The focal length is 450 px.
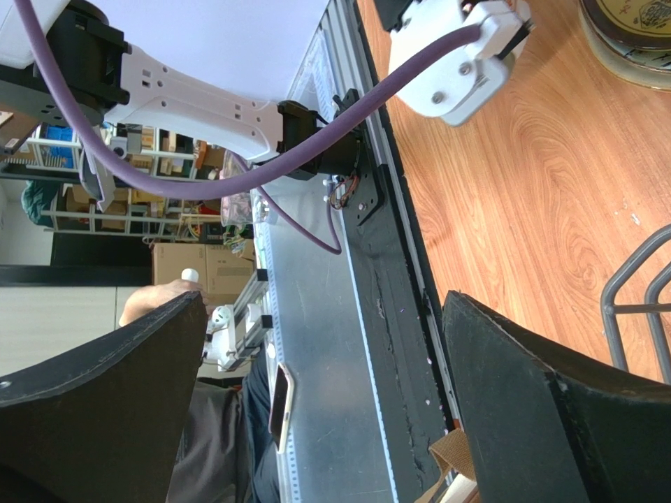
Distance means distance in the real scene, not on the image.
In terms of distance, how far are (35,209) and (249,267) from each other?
2.18 m

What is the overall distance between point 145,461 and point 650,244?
0.21 metres

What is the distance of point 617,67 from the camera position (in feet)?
0.91

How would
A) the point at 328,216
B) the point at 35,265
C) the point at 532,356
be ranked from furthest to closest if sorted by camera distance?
the point at 35,265, the point at 328,216, the point at 532,356

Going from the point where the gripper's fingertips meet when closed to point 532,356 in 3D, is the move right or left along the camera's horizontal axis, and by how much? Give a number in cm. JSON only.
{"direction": "right", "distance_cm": 4.3}

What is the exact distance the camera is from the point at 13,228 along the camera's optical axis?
419.0 centimetres

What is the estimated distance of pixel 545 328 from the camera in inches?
14.01

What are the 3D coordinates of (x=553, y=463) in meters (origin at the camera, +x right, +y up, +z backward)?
(0.037, -0.036, -0.076)

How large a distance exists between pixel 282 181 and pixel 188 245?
351.9 centimetres

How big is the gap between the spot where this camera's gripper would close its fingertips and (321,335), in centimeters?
61.5

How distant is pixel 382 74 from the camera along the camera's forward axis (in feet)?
1.95

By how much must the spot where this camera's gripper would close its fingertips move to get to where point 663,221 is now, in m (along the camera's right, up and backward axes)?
(0.206, 0.035, -0.131)

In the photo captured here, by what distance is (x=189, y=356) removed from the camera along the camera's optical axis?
13.0cm

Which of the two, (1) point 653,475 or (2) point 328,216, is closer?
(1) point 653,475

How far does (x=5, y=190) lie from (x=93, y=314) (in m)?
1.59

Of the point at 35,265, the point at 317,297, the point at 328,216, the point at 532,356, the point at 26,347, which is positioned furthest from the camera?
the point at 35,265

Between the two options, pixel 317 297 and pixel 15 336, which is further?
pixel 15 336

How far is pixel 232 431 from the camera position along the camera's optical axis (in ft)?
4.33

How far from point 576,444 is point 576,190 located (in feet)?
1.01

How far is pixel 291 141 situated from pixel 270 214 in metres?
0.50

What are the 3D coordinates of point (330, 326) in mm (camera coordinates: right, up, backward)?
(-9, -119, -717)

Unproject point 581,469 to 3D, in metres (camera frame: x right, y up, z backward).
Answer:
(0.037, -0.033, -0.068)

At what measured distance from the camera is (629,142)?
0.30m

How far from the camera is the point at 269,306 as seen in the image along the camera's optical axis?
1.02m

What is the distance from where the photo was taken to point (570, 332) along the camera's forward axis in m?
0.34

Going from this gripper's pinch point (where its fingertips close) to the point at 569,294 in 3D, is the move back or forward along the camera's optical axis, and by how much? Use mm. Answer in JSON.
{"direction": "forward", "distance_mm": 188}

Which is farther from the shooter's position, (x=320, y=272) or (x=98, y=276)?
(x=98, y=276)
